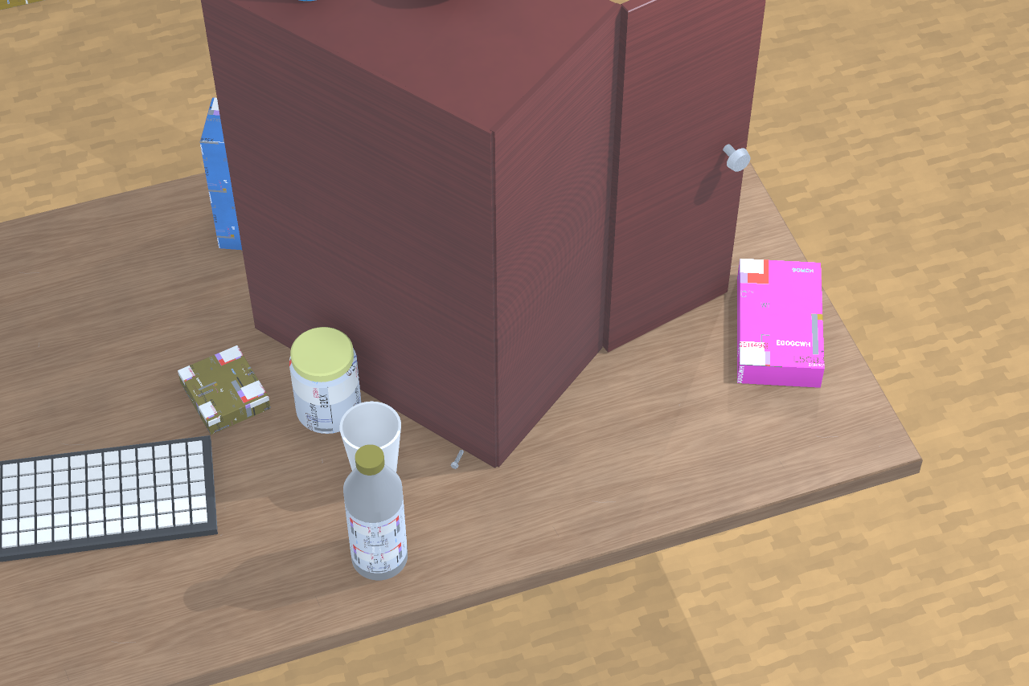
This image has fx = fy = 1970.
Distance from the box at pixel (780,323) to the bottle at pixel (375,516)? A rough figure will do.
~0.6 m
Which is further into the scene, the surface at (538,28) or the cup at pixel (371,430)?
the cup at pixel (371,430)
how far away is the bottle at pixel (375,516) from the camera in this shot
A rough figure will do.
~2.1 m
